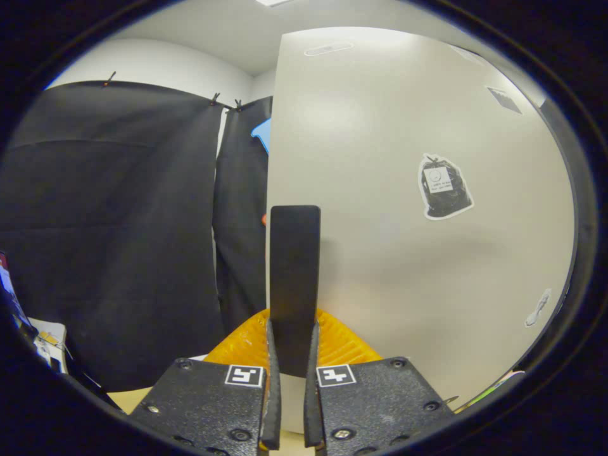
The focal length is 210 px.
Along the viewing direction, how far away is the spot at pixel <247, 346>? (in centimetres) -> 9
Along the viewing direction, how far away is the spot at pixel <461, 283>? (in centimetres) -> 12
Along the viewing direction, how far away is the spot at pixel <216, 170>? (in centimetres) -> 93
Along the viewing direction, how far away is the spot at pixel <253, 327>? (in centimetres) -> 11
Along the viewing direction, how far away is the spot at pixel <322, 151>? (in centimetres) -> 18
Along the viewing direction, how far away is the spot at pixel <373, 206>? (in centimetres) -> 16
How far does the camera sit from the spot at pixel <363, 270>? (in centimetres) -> 16
